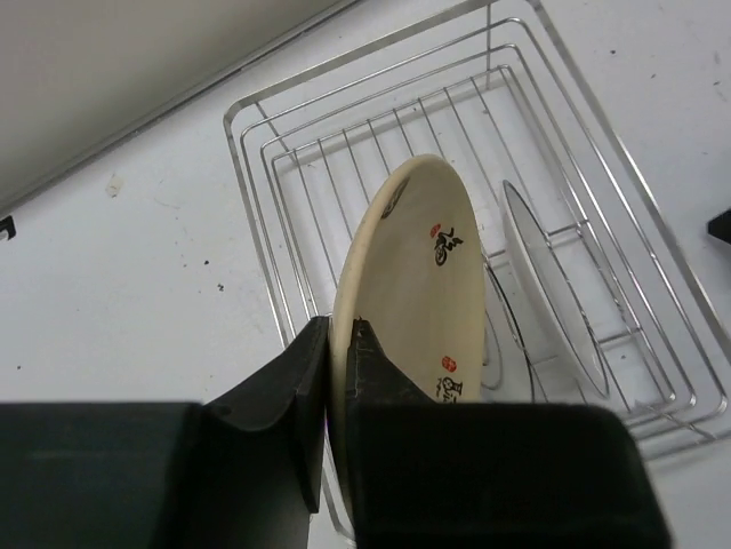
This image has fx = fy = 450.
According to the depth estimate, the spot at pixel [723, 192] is 42.7 cm from the camera.
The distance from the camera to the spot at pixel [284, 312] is 49.0 cm.
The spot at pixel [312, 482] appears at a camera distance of 10.5 cm.
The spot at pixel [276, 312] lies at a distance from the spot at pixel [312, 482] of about 39.1 cm.
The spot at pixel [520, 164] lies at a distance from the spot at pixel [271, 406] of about 46.1 cm.
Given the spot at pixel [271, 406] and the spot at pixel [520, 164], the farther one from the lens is the spot at pixel [520, 164].
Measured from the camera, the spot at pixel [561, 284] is 43.4 cm away.
